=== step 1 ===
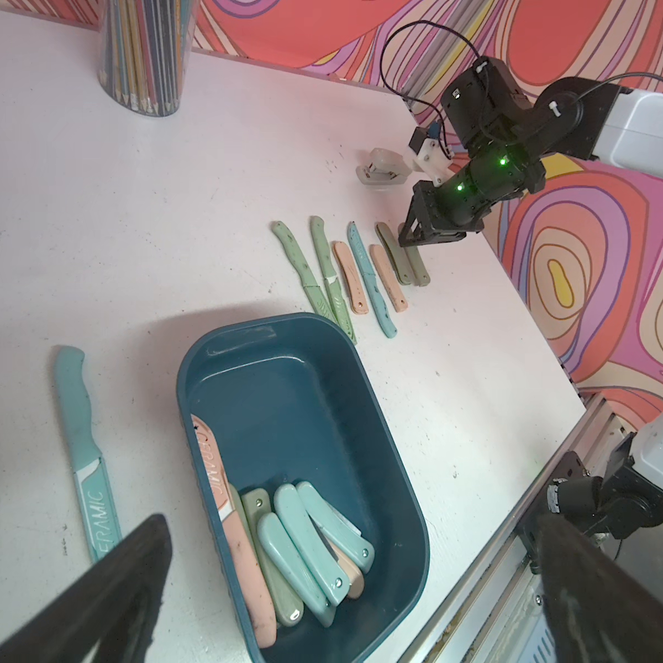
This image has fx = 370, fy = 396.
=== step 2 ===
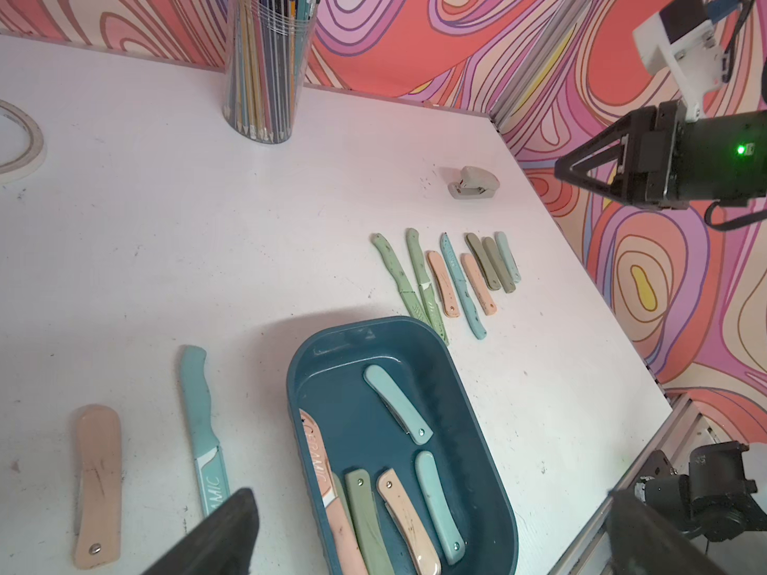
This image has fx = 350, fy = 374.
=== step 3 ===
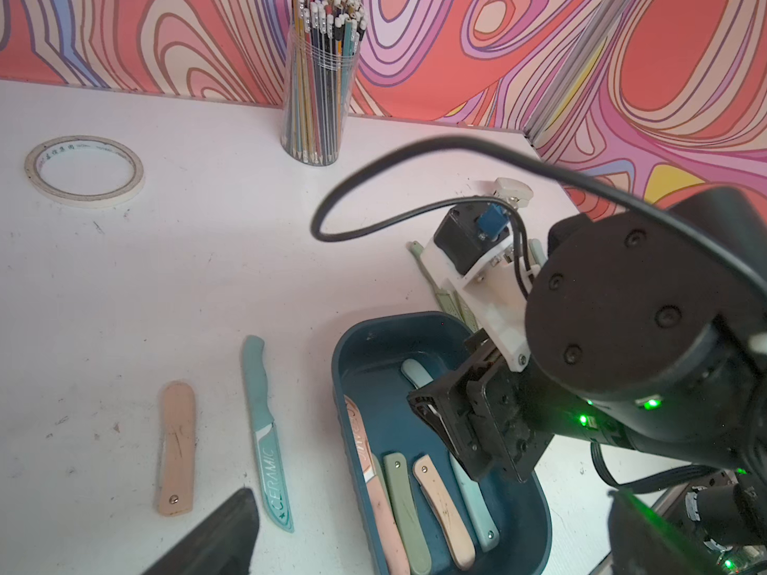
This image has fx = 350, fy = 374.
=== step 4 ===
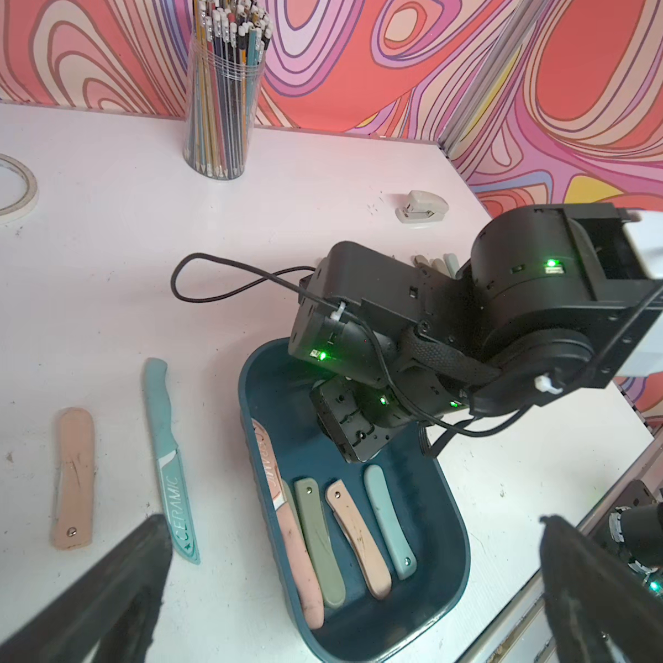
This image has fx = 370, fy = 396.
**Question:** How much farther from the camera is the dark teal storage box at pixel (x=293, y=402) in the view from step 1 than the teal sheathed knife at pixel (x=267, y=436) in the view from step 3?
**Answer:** 4.9 centimetres

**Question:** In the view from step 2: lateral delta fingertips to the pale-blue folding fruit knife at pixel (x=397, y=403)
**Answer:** 3.1 centimetres to the left

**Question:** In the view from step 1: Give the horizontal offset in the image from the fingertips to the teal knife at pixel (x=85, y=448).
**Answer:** 18.8 centimetres to the left

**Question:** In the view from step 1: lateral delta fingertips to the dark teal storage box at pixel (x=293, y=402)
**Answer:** 5.5 centimetres to the left

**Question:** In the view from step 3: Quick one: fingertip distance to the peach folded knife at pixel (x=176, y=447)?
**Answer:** roughly 28.2 centimetres

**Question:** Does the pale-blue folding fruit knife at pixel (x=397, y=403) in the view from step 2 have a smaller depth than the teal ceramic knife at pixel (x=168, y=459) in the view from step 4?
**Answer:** no

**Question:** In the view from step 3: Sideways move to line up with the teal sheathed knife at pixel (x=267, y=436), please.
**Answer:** 14.2 centimetres to the left

